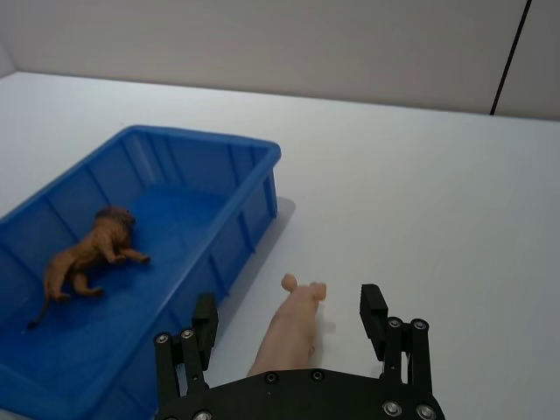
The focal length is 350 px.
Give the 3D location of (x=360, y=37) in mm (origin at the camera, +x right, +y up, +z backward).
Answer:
(106, 224, -442)

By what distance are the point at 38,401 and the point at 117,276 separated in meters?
0.14

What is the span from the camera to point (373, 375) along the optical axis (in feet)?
0.73

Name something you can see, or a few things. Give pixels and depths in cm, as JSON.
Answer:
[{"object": "pig", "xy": [293, 328], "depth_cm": 20.0}]

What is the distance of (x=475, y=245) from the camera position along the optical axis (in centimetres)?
29.0

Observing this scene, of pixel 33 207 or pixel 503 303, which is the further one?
pixel 33 207

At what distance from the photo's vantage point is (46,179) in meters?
0.44

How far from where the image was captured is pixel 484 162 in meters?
0.37

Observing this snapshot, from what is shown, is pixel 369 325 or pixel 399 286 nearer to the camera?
pixel 369 325

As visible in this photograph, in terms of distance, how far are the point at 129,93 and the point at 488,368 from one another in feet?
2.10

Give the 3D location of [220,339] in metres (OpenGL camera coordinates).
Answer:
(-0.042, -0.094, -0.252)

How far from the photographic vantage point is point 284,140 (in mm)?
444

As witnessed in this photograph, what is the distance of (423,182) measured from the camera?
0.35 m

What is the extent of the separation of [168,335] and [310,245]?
181 millimetres

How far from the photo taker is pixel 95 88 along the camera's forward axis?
64.8cm

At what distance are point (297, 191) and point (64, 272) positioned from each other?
0.23 meters

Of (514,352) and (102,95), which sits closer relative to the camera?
(514,352)

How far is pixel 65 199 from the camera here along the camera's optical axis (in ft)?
0.99
